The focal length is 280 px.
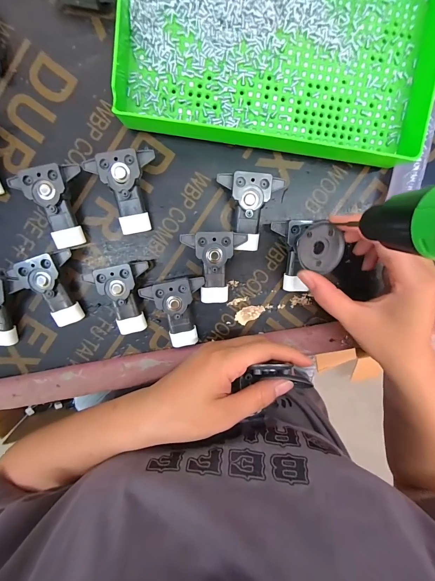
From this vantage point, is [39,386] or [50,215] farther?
[39,386]

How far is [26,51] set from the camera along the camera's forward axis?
23.1cm

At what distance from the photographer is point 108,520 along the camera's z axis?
0.186 m

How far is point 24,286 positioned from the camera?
24.1 centimetres

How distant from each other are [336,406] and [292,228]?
0.886m

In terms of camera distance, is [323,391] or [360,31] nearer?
[360,31]

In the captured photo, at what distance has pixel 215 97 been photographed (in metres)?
0.232

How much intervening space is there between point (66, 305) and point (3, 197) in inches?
4.29

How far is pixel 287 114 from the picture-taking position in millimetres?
237

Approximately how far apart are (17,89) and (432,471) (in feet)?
1.658

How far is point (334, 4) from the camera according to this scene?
223 millimetres

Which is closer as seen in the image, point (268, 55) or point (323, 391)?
point (268, 55)

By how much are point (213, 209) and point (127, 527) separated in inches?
9.77

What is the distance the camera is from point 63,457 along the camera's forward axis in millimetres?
256

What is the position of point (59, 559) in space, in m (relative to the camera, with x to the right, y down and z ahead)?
(-0.101, 0.171, 0.178)

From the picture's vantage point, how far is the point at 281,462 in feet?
0.688

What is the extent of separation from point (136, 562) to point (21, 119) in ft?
1.108

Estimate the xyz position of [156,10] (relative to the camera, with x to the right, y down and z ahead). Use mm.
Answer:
(-48, -217, 216)

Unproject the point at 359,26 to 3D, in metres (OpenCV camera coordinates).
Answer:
(0.116, -0.215, 0.228)

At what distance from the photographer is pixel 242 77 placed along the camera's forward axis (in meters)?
0.229

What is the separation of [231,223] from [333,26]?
174 millimetres

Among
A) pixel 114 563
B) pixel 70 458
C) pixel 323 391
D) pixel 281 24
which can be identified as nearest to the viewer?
pixel 114 563

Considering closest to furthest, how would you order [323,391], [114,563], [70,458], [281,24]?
[114,563]
[281,24]
[70,458]
[323,391]
